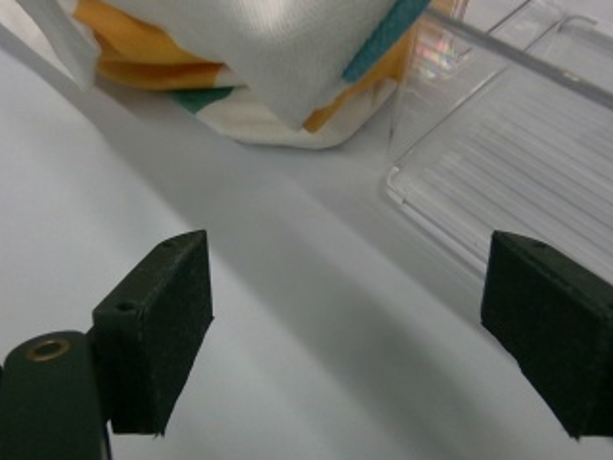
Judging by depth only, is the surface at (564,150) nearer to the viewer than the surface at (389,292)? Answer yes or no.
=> no
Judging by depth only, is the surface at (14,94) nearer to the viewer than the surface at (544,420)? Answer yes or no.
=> no
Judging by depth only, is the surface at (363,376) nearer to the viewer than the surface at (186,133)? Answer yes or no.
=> yes
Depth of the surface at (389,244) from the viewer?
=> 0.155 m
